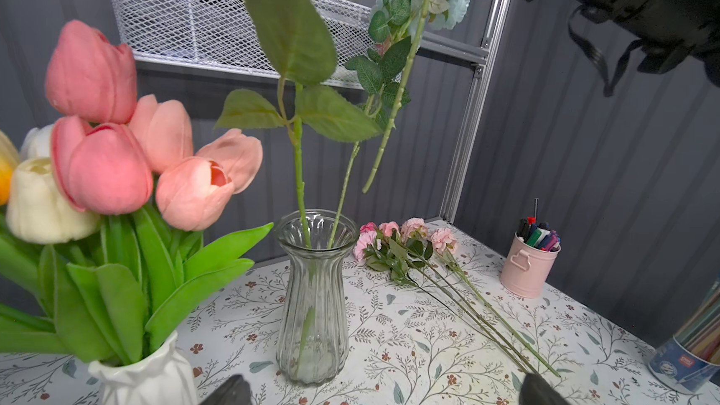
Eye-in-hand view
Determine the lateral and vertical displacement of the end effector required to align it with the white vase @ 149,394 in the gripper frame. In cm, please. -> Left: 17 cm / down: 11 cm
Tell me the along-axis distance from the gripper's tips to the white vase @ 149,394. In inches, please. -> Around 3 in
